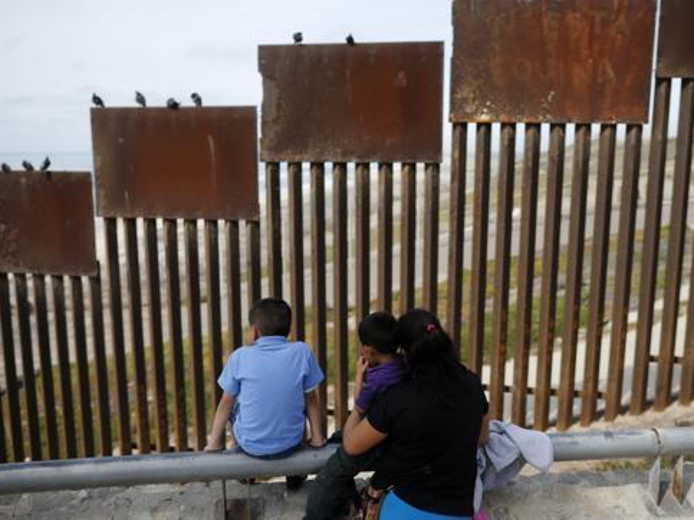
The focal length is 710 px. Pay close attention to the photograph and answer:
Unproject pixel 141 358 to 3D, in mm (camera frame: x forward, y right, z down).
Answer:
(4788, -1372, 658)

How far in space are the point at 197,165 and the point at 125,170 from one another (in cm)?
46

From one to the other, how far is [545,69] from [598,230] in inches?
40.1

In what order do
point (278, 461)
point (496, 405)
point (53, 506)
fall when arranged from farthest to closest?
point (496, 405)
point (53, 506)
point (278, 461)

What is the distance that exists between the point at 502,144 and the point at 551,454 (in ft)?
6.06

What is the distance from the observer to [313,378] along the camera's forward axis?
10.7 feet

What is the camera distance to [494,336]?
442cm

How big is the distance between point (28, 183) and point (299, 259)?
5.82ft

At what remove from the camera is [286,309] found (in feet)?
10.6

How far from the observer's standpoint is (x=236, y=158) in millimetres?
4199

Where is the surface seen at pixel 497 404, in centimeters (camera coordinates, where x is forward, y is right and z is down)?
(453, 98, 93)

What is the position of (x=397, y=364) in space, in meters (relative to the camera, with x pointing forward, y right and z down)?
(2.91, 0.21, 0.43)

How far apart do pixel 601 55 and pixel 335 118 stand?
154 cm

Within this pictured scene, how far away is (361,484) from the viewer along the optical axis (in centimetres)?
347

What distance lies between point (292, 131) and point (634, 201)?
2087 millimetres

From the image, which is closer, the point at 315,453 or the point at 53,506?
the point at 315,453

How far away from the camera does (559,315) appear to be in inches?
383

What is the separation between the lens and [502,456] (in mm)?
3093

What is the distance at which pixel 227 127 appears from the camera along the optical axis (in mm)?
4185

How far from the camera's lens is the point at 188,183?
14.1 feet

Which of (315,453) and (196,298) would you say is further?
(196,298)

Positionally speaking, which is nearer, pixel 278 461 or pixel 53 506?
pixel 278 461

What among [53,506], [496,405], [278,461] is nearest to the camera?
[278,461]
